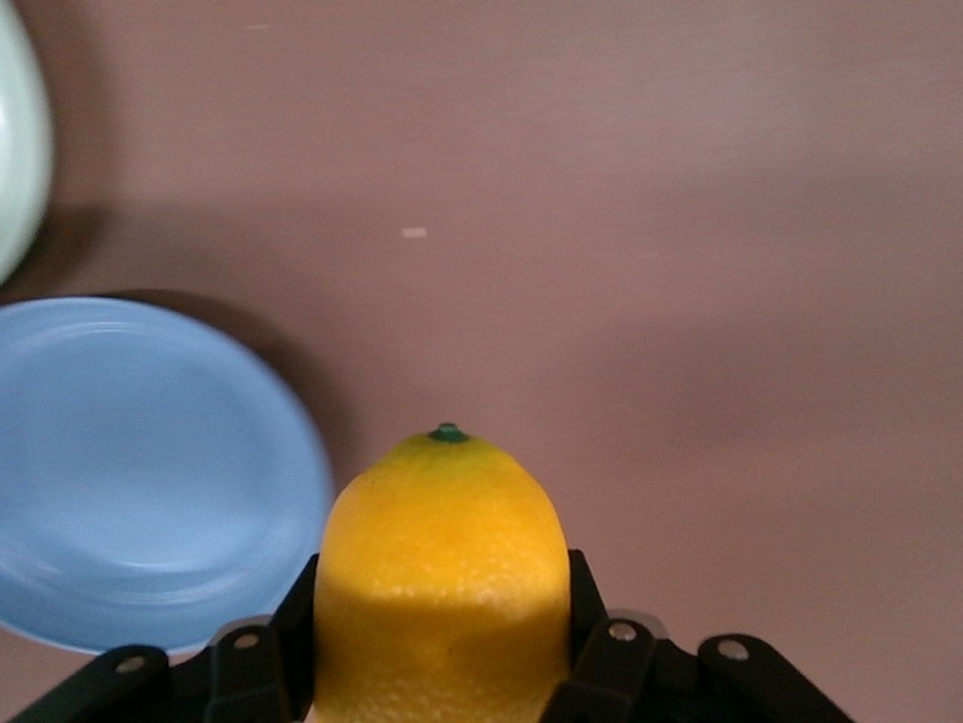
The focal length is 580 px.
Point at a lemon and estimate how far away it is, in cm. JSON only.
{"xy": [443, 586], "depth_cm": 11.6}
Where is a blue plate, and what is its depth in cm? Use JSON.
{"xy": [166, 473], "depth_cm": 30.1}
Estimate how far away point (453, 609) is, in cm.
11.4
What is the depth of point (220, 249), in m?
0.275
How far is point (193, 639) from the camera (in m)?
0.317
